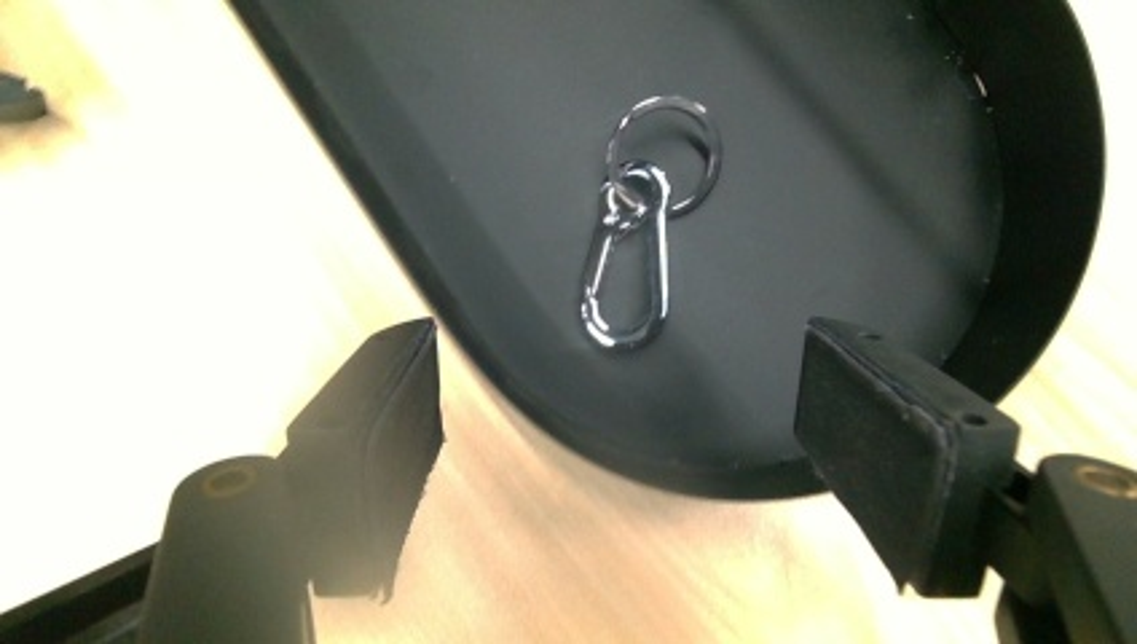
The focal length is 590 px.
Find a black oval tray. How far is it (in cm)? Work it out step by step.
Location: (896, 213)
Opposite edges: (395, 248), (1090, 248)
Apparent size = 1090 - 395 = 695 px
Physical size ≈ 16.4 cm
Depth = focal length · physical size / apparent size = 590 · 16.4 / 695 = 13.9 cm
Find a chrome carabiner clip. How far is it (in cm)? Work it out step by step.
Location: (642, 178)
Opposite edges: (623, 347), (628, 165)
Apparent size = √((628 - 623)² + (347 - 165)²) = 182 px
Physical size ≈ 4.9 cm
Depth = focal length · physical size / apparent size = 590 · 4.9 / 182 = 15.9 cm
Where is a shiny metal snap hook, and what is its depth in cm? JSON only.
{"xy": [658, 103], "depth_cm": 15.9}
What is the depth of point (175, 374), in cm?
16.0
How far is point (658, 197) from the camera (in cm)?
15.8
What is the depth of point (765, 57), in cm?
15.8
